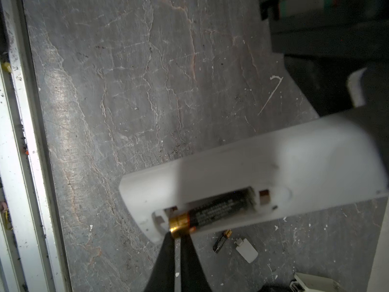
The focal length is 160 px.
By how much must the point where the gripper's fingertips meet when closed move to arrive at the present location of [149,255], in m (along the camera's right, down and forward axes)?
(-0.059, 0.105, 0.149)

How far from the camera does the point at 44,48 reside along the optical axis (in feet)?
0.517

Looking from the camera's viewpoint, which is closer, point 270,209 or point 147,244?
point 270,209

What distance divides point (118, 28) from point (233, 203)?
21.0 centimetres

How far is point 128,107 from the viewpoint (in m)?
0.198

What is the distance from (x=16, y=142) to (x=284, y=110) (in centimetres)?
37.1

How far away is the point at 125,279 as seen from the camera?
235 mm

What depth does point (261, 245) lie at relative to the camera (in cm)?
32.7

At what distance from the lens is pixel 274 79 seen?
10.71 inches

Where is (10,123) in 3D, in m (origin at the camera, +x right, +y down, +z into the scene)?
(-0.198, -0.023, 0.156)

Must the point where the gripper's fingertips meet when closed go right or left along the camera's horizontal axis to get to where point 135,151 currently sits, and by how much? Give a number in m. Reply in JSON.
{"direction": "left", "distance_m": 0.069}

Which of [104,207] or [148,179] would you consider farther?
[104,207]

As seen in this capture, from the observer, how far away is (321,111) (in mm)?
89

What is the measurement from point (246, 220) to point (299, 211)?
2.7 cm

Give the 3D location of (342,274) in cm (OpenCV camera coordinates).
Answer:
(37.2, 30.4, 45.3)

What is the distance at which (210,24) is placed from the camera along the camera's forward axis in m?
0.219

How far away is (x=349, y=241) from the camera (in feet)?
1.426

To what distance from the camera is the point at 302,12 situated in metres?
0.066

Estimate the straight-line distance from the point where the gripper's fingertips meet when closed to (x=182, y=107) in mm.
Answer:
164

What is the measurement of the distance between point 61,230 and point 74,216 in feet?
0.075

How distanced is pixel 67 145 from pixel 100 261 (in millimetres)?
158

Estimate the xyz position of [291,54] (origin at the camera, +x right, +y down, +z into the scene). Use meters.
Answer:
(0.044, -0.039, 0.081)

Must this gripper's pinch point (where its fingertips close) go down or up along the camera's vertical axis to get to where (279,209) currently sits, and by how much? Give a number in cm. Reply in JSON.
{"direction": "up", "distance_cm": 2.0}

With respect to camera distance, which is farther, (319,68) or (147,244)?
(147,244)

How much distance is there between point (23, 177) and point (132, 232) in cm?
14.7
